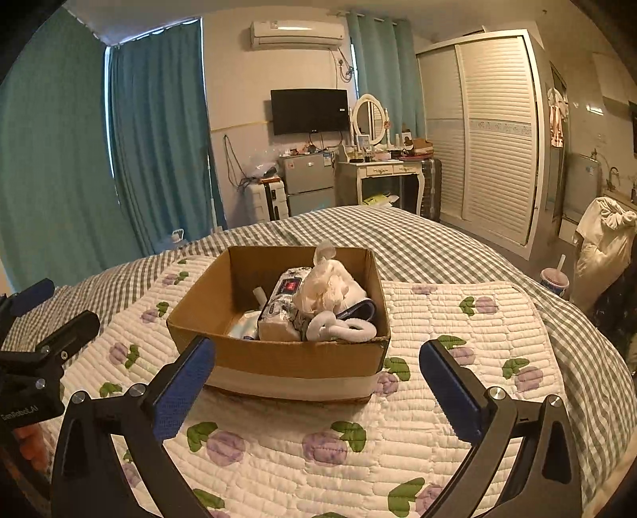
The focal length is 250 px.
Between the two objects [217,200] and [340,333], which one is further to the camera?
[217,200]

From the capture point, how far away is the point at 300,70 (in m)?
1.725

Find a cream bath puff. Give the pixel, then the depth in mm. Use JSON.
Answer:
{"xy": [325, 291], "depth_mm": 255}

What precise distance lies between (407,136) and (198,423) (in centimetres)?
278.6

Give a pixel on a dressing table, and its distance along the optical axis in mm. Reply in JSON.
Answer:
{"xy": [382, 171], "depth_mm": 1981}

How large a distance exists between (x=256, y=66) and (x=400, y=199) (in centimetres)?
198.5

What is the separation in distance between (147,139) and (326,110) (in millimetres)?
1650

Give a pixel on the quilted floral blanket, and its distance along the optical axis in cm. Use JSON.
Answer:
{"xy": [438, 418], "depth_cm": 20.4}

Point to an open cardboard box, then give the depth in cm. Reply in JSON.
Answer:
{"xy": [295, 359], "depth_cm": 20.0}

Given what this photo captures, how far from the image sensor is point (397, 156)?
208.0cm

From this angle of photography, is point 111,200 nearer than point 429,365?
No

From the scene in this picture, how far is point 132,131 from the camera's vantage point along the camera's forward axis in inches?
56.68

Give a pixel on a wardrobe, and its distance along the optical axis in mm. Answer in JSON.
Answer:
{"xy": [486, 140], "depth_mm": 1620}

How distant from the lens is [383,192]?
2.368m

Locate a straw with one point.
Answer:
(561, 262)

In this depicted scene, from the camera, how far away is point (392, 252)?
1.673ft

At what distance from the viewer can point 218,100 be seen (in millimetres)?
1641

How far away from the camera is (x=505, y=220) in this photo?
68.05 inches

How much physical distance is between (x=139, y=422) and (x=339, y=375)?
18.8cm

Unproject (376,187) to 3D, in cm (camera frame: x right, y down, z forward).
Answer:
(58.4, -79.2, 229.7)

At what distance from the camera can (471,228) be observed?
2.125 m

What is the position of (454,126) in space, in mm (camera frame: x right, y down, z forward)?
(1399, -1446, 1922)

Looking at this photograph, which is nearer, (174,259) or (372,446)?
(372,446)
